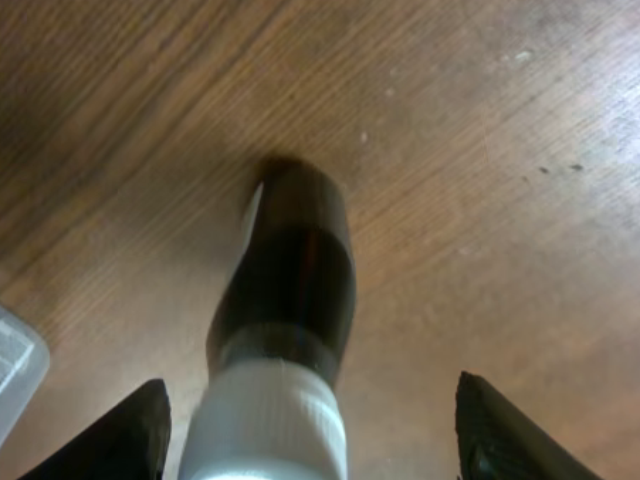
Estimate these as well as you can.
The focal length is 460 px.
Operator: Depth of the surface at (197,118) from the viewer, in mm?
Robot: Approx. 155 mm.
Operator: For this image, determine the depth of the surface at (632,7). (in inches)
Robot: Approx. 5.6 in.
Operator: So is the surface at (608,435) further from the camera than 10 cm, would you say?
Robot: Yes.
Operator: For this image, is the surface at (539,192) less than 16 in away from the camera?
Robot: Yes.
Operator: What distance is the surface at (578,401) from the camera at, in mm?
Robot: Approx. 223 mm.
